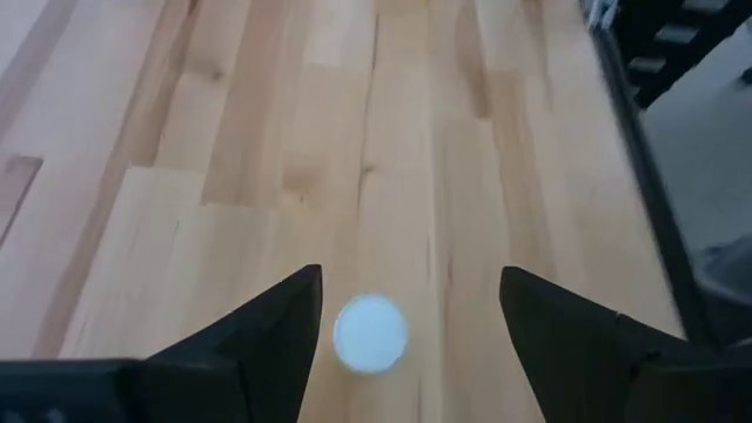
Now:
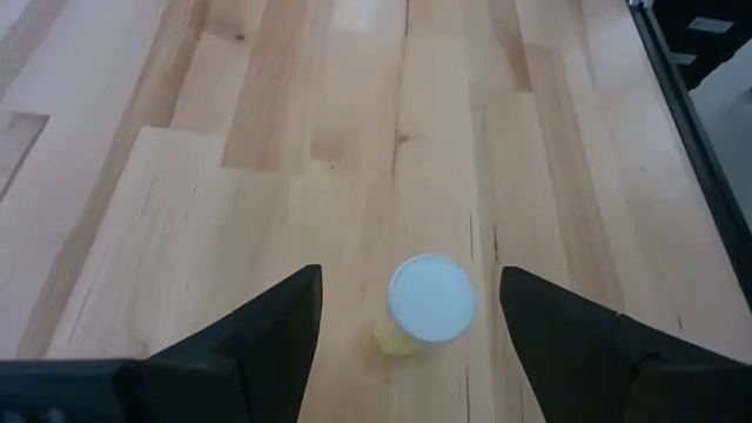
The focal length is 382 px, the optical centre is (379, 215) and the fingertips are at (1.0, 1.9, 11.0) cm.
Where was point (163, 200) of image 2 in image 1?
[150, 235]
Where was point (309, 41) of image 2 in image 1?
[282, 77]
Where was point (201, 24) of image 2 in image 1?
[180, 64]
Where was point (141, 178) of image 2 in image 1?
[129, 214]
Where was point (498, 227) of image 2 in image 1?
[453, 251]
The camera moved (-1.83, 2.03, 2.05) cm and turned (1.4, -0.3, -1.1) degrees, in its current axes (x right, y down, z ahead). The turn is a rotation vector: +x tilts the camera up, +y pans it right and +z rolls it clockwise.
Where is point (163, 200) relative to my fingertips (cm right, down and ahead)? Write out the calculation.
In image 1: (150, 235)
Lens distortion: small
Corrected for the turn = (150, 235) rotated by (-1.4, 0.3, 1.1) degrees = (152, 240)
Disparity in y = 240 - 200 = 40 px
Pixels from centre = 240 - 215 = 25 px
Depth = (focal length · move down - pixels from centre · move ahead) / disparity = (382 · 2.03 - 25 · 2.05) / 40 = (775.46 - 51.25) / 40 = 724.21 / 40 = 18.1 cm
Right of the camera = (x - centre x) · depth / focal length = (163 - 379) · 18.1 / 382 = -10.2 cm
Down from the camera = (y - centre y) · depth / focal length = (200 - 215) · 18.1 / 382 = -0.7 cm
Offset = (right, down, depth) - fingertips = (-10.2, -0.7, 18.1) - (1.0, 1.9, 11.0) = (-11.2, -2.6, 7.1) cm
Between the fingers? no
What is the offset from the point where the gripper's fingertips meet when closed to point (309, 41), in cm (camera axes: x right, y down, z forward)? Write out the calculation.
In image 1: (282, 77)
Lens distortion: small
Corrected for the turn = (282, 77) rotated by (-1.4, 0.3, 1.1) degrees = (287, 86)
Disparity in y = 86 - 41 = 45 px
Pixels from centre = 86 - 215 = -129 px
Depth = (focal length · move down - pixels from centre · move ahead) / disparity = (382 · 2.03 - (-129) · 2.05) / 45 = (775.46 - (-264.45)) / 45 = 1039.91 / 45 = 23.1 cm
Right of the camera = (x - centre x) · depth / focal length = (309 - 379) · 23.1 / 382 = -4.2 cm
Down from the camera = (y - centre y) · depth / focal length = (41 - 215) · 23.1 / 382 = -10.5 cm
Offset = (right, down, depth) - fingertips = (-4.2, -10.5, 23.1) - (1.0, 1.9, 11.0) = (-5.2, -12.4, 12.1) cm
Between the fingers? no
